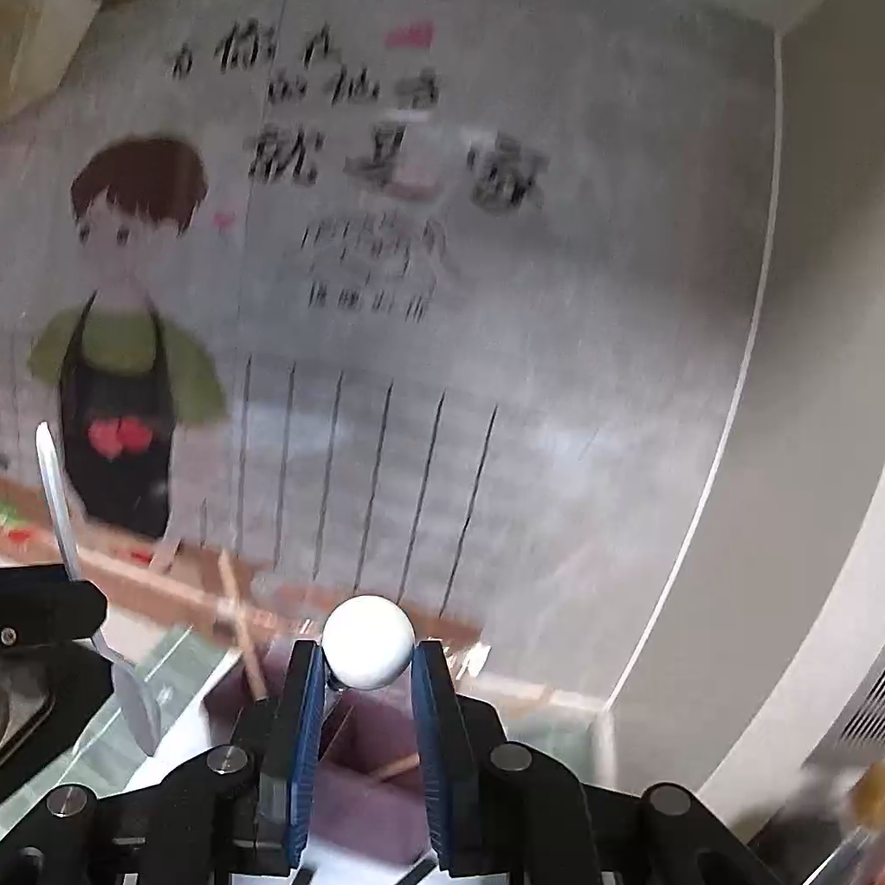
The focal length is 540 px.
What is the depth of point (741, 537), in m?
0.29
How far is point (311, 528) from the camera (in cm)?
47.5
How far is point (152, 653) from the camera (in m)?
0.51
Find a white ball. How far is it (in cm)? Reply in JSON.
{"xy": [367, 635], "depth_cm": 11.7}
